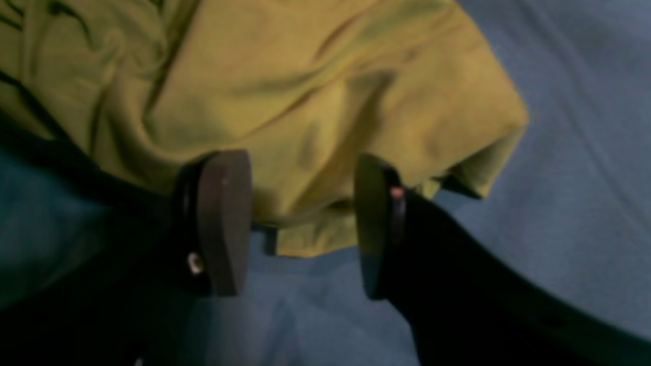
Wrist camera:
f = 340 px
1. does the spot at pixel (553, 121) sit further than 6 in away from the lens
Yes
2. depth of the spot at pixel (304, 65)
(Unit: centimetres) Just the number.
15.4
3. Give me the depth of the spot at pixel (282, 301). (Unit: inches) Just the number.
6.8
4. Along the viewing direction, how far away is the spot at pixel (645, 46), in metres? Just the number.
0.208
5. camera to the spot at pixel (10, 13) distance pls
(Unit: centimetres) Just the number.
15.7
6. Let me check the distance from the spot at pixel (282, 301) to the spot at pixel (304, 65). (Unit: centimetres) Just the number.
11.6
